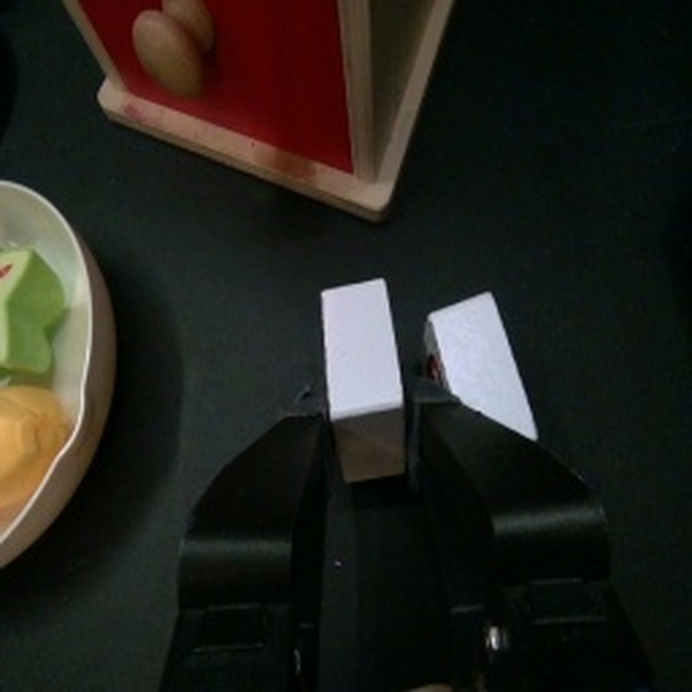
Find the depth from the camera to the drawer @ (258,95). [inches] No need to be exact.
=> ~7 in.
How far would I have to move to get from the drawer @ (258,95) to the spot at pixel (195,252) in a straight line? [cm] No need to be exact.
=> ~6 cm.
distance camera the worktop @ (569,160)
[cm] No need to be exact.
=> ~19 cm.
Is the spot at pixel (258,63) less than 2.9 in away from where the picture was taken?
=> No.
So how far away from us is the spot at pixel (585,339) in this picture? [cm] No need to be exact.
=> ~17 cm.
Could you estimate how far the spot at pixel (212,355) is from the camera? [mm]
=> ~184 mm.
